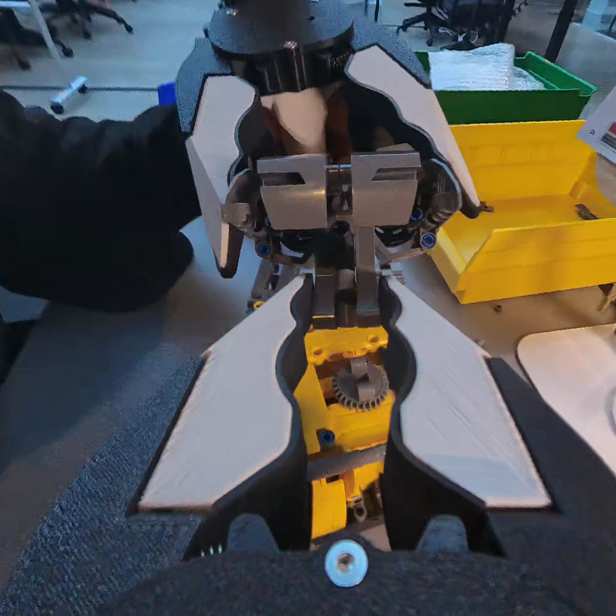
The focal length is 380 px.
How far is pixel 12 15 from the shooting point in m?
3.28

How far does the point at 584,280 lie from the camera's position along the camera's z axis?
1.244 ft

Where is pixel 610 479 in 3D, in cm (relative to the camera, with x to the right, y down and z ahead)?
(5.3, 3.0, 6.0)

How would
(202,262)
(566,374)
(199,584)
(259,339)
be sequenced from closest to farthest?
(199,584) → (259,339) → (566,374) → (202,262)

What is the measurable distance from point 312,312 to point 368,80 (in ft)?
0.38

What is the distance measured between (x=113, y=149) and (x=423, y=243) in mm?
302

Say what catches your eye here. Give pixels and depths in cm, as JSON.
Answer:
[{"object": "yellow model", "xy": [344, 393], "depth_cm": 18.4}, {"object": "green bin", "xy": [511, 99], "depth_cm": 54.8}]

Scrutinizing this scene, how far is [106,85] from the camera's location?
9.310ft

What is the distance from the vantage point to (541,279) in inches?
14.37

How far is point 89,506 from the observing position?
6.6cm

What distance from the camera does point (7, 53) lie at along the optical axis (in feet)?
10.79

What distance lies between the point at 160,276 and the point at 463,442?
0.38 metres

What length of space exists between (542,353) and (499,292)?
74 millimetres

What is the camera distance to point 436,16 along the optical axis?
3.52 m

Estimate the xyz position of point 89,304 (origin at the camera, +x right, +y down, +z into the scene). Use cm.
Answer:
(-20.3, -0.3, 39.2)

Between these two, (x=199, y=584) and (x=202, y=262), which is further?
(x=202, y=262)

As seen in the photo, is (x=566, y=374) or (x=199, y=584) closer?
(x=199, y=584)

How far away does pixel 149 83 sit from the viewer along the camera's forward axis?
2874 millimetres
